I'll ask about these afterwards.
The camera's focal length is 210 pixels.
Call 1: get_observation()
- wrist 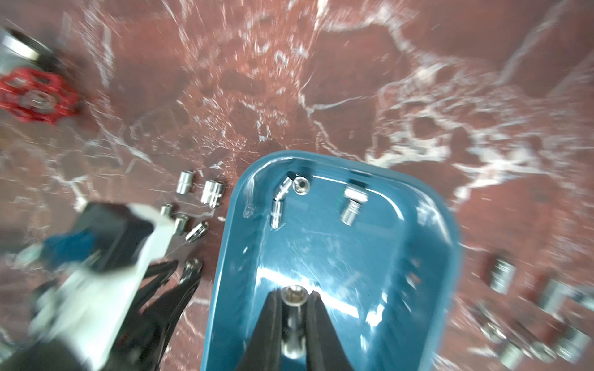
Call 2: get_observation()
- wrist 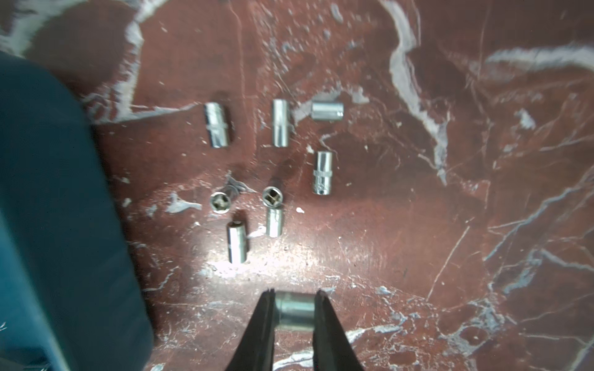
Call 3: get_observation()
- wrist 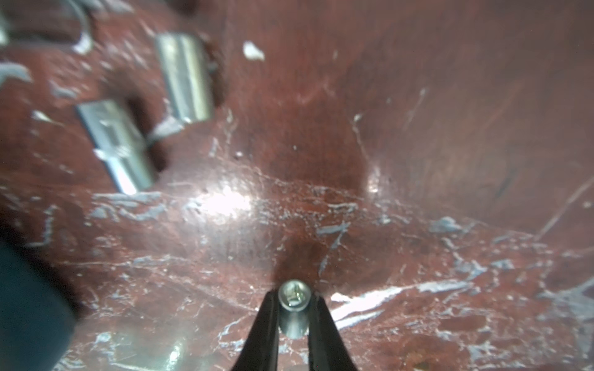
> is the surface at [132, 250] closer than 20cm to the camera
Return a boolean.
true
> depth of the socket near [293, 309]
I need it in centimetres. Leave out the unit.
9
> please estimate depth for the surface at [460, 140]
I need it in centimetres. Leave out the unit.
6
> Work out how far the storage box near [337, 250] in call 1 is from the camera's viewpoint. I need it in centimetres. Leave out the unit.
22
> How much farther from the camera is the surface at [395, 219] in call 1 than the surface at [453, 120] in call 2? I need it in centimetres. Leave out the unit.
7
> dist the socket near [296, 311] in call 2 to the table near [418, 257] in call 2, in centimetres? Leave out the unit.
11
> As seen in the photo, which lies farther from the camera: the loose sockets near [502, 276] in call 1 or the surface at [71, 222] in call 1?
surface at [71, 222] in call 1
